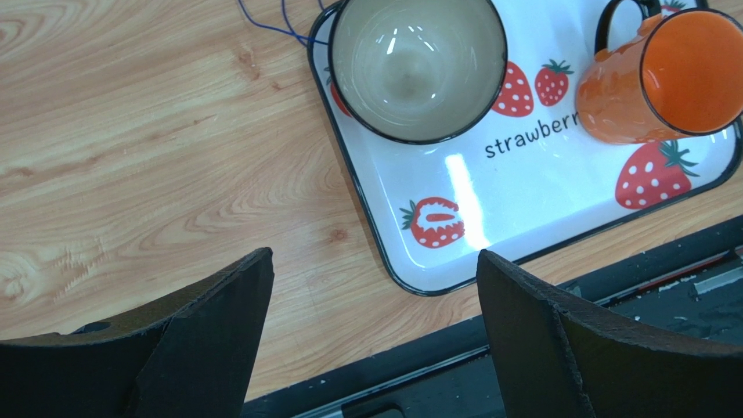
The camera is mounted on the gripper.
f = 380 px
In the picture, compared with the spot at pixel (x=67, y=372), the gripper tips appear higher.
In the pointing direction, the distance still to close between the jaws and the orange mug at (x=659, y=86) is 22 cm.
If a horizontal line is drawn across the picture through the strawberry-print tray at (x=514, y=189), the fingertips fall below it.
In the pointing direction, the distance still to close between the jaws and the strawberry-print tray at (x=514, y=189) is 16 cm.
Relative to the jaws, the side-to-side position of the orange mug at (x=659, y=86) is 25 cm to the right.
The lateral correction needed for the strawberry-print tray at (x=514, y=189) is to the right.
